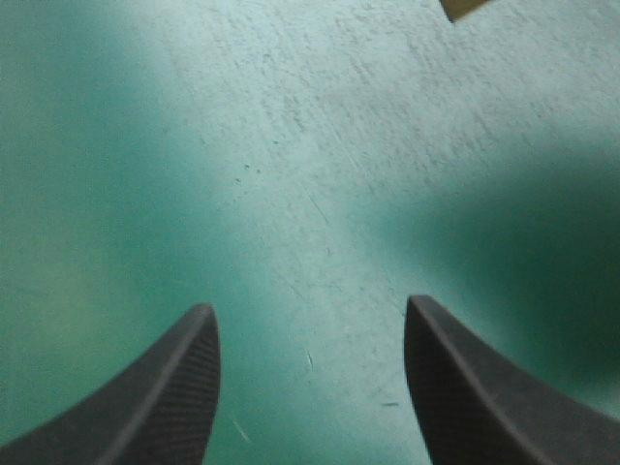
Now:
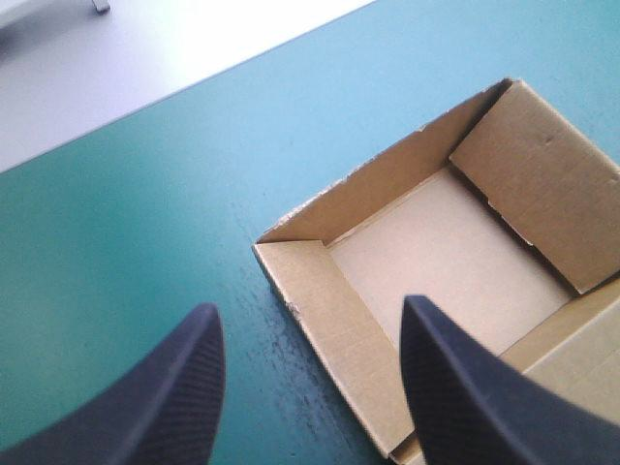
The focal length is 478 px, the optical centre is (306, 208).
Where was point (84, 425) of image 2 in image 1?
on the gripper
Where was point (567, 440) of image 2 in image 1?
on the gripper
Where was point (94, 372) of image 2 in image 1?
[77, 80]
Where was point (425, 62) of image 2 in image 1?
out of view
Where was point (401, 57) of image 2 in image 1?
out of view
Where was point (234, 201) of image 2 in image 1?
out of view
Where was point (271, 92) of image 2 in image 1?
out of view
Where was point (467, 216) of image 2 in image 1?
out of view
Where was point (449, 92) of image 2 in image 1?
out of view
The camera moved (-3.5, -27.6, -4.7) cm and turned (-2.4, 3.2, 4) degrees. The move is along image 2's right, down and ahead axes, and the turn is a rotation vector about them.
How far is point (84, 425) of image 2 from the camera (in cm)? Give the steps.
In image 1: it moves with the camera, so can't triangulate
Depth ≈ 6.9 cm
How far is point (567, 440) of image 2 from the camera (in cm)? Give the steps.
In image 1: it moves with the camera, so can't triangulate
Depth ≈ 6.1 cm
